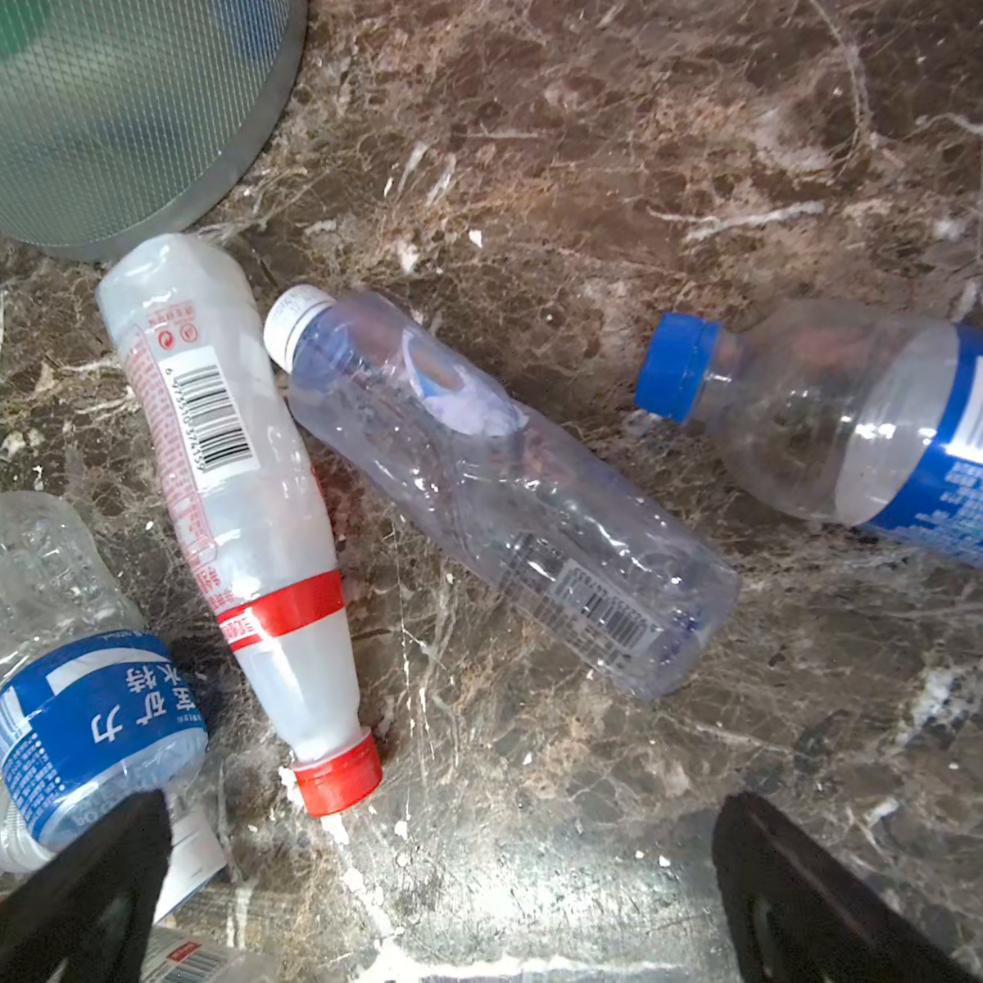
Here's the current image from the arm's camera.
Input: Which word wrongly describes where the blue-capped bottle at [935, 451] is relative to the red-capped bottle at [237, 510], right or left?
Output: left
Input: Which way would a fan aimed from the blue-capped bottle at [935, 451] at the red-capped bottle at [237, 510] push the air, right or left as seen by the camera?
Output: left
